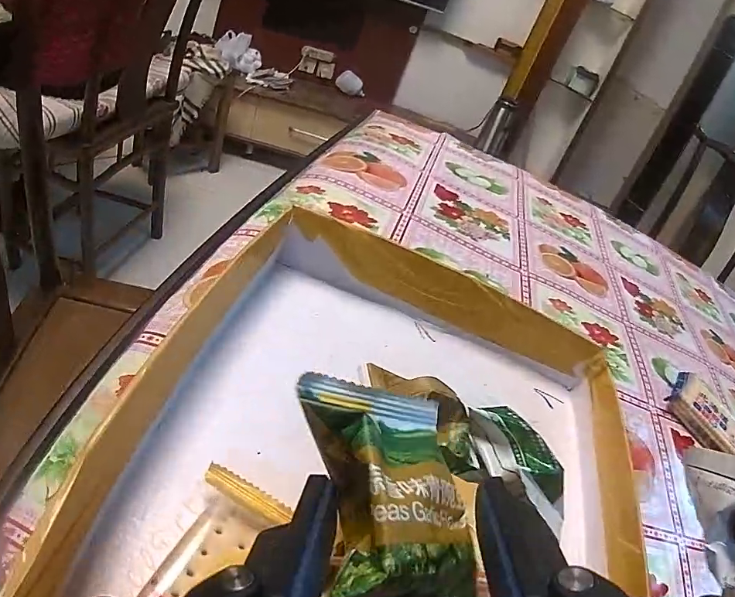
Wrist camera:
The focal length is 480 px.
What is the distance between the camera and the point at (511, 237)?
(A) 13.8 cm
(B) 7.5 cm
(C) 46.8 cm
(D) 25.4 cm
(C) 46.8 cm
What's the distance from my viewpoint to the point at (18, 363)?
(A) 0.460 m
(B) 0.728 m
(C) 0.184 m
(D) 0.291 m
(A) 0.460 m
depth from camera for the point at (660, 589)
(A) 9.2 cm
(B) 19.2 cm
(B) 19.2 cm
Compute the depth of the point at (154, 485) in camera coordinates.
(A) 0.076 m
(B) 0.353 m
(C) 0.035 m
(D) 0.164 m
(D) 0.164 m
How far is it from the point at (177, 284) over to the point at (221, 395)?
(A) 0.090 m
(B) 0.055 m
(A) 0.090 m
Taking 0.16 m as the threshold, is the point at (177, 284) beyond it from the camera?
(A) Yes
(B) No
(A) Yes
